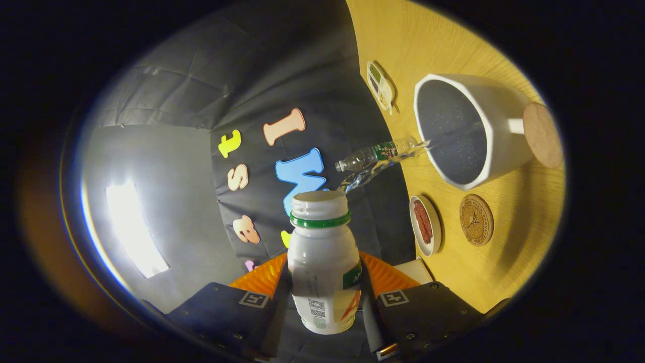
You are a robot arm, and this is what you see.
**Locate a small dish with one point. Answer "missing" if you can't see it.**
x=426, y=224

**How much further from the lens than pixel x=310, y=288 is pixel x=381, y=120? Give it in centimeters. Number only.**
62.0

**How far back from the lens is the small tray? Give it in centimeters. Number only. Answer "missing" if you can't see it.**
36.8

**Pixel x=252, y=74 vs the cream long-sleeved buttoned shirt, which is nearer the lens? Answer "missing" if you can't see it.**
missing

**Please report the distance between the lens and pixel x=263, y=69. Give it in centimeters. Number only.**
60.4

